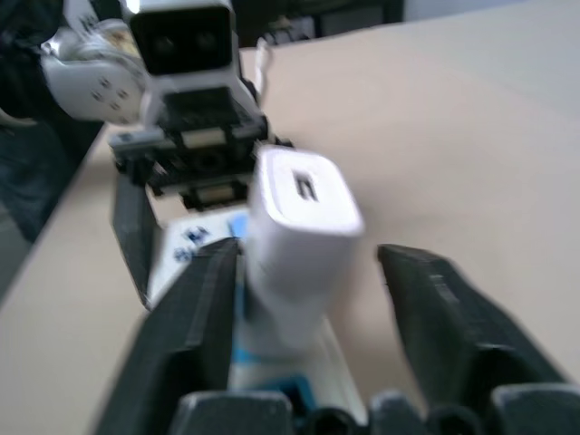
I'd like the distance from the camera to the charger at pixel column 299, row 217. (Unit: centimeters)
7.7

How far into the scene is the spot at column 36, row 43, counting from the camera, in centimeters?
22.3

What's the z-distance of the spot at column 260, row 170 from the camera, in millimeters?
92

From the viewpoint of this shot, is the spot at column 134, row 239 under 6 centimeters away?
no

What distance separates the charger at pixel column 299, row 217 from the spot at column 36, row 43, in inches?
9.5

